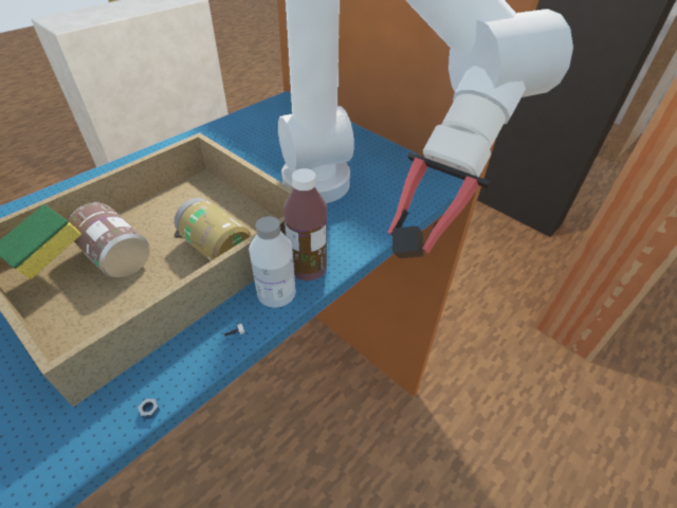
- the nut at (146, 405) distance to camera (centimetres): 50.2
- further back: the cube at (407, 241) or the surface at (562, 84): surface at (562, 84)
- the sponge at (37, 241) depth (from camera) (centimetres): 57.4
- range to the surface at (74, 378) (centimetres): 48.5
